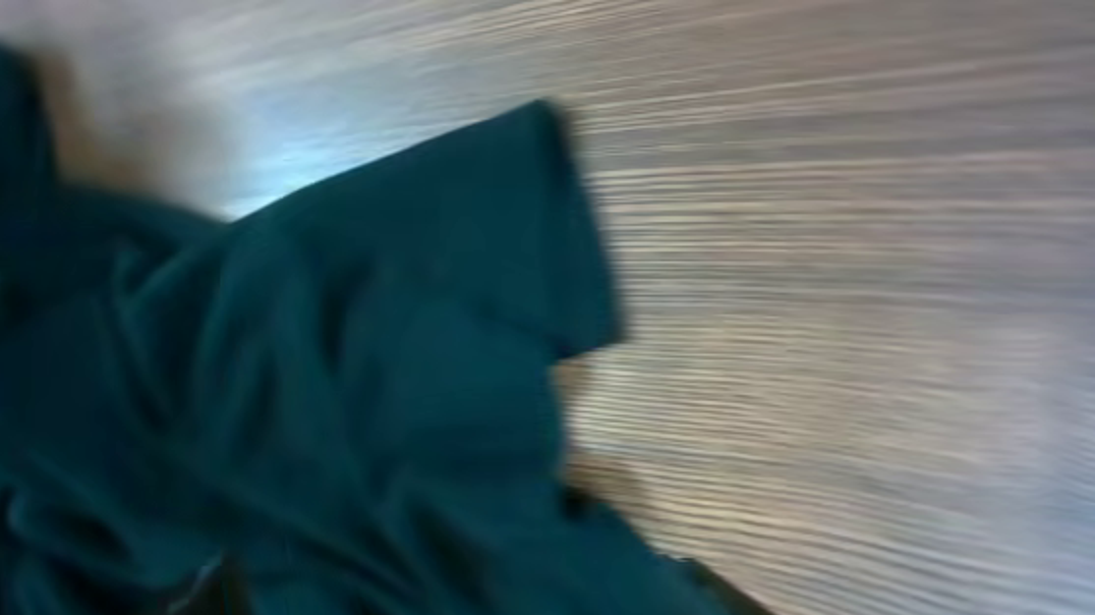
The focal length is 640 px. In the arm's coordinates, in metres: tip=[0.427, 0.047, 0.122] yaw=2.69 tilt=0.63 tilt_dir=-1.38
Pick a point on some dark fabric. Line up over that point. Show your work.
Dark fabric: at (189, 390)
Where the gripper would land: (624, 478)
Offset right in the picture ≈ -0.203 m
Offset up in the picture ≈ 0.028 m
Picture right, in the arm's axes = (cos(yaw), sin(yaw)) = (cos(2.69), sin(2.69)) = (-0.900, 0.436)
Picture up, in the arm's axes = (-sin(yaw), cos(yaw)) = (-0.436, -0.900)
Move = offset right × picture right + offset up × picture up = -0.203 × (-0.900, 0.436) + 0.028 × (-0.436, -0.900) = (0.170, -0.114) m
Target = tip + move = (0.427, 0.047) + (0.170, -0.114) = (0.597, -0.067) m
Distance to move = √(0.170² + (-0.114)²) = 0.205 m
Lined up already (within 0.02 m)? 0.205 ≥ 0.02, so no
